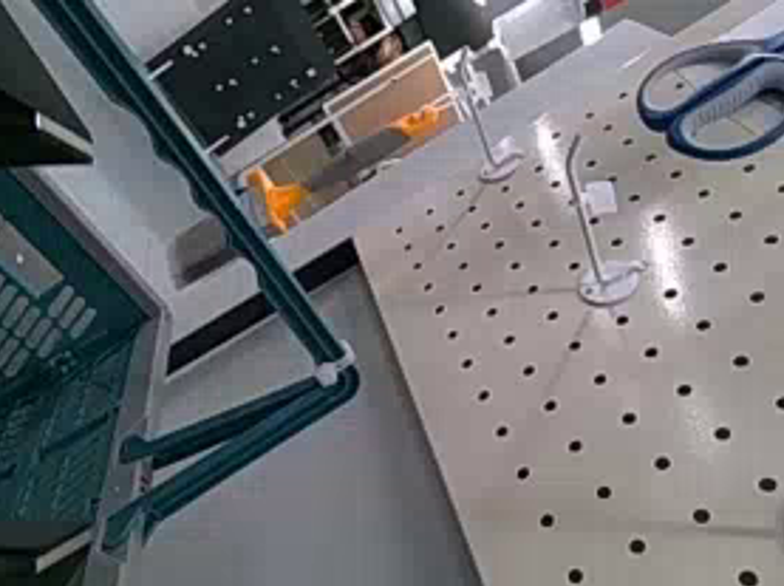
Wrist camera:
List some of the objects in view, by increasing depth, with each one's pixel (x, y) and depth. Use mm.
- white metal hook: [604, 284], 356 mm
- black pegboard panel: [241, 66], 4258 mm

